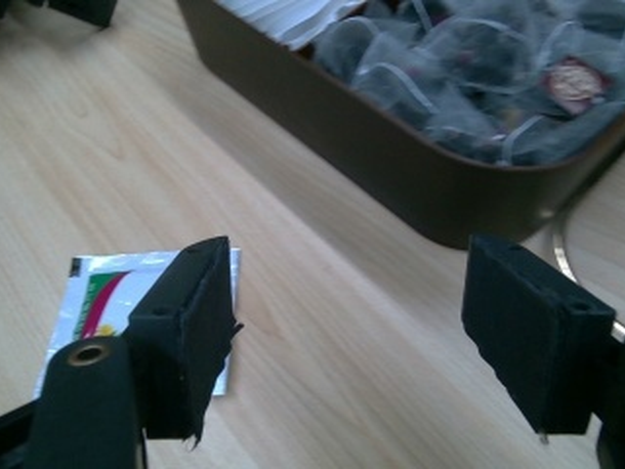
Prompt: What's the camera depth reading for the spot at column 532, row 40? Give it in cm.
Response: Around 17.9 centimetres.

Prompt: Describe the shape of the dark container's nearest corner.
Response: The container's nearest corner is rounded.

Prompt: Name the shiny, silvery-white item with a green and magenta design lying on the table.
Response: A foil sachet.

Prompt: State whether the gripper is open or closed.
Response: The gripper is open.

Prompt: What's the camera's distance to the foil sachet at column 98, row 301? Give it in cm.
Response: 20.4 centimetres.

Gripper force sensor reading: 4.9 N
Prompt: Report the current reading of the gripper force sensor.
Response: The gripper force sensor reads 4.9 N.

